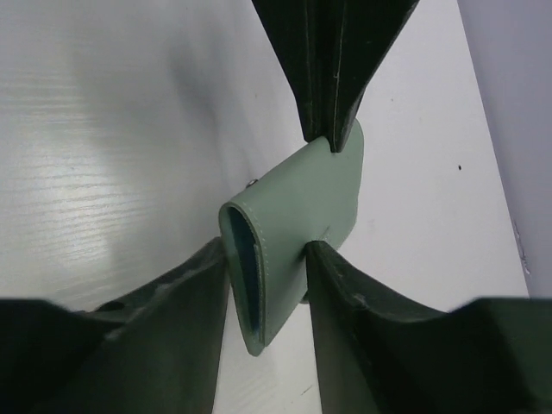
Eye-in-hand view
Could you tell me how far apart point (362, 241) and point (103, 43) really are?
Around 24.4 cm, point to point.
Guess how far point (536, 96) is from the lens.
Roughly 52.4 cm from the viewpoint.
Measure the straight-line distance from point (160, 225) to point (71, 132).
About 6.6 cm.
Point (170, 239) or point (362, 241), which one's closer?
Point (170, 239) is closer to the camera.
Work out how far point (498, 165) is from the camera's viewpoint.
About 57.9 cm from the camera.
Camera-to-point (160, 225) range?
19.3 cm or so.
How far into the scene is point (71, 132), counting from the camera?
Looks like 17.1 cm.
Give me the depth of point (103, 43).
I'd estimate 18.8 cm.
